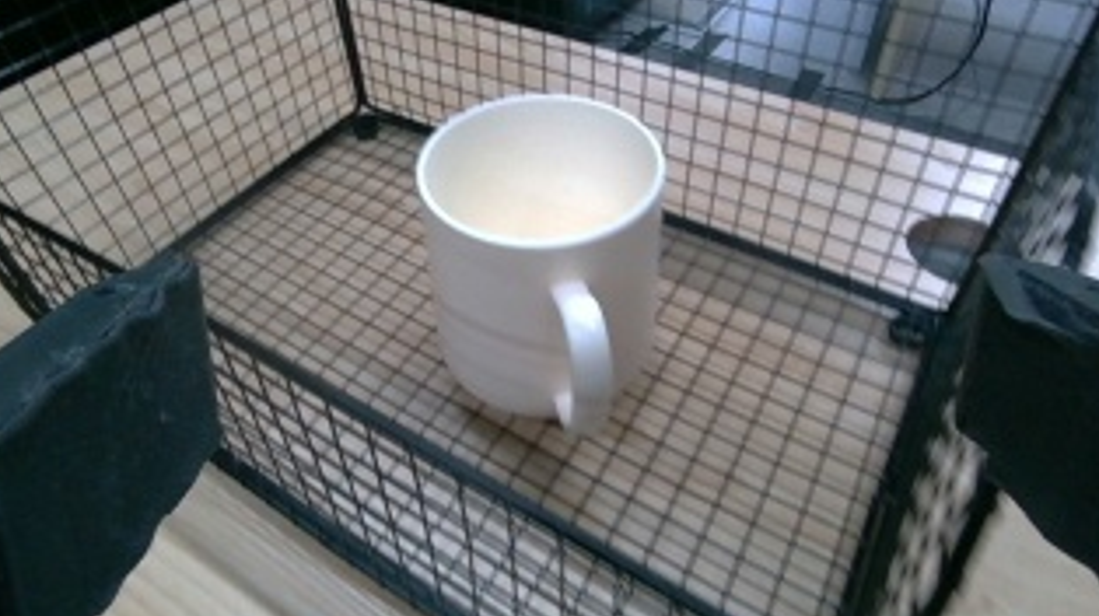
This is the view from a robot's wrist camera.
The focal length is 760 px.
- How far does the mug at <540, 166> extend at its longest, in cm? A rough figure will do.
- ~11 cm
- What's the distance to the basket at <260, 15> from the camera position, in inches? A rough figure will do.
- ~22 in
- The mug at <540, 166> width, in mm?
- ~72 mm
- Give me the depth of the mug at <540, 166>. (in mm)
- ~293 mm
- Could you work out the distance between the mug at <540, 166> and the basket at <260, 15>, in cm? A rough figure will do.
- ~37 cm
